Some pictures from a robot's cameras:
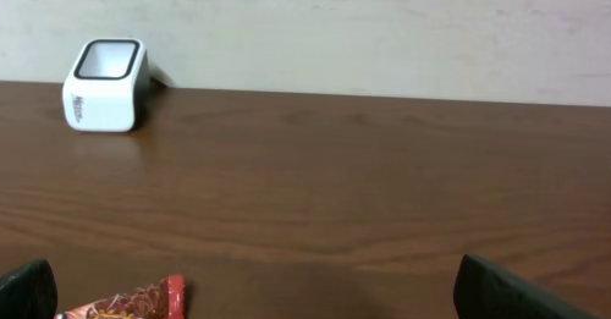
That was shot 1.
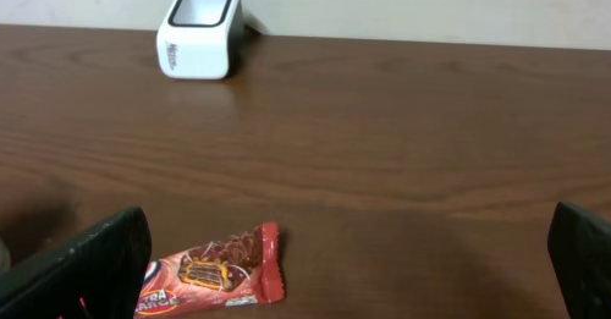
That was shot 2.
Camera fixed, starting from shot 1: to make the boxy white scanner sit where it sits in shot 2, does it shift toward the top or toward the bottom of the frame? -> Toward the top
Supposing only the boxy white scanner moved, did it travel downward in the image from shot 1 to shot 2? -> No
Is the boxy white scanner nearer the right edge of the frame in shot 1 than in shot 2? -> No
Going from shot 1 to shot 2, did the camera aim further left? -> Yes
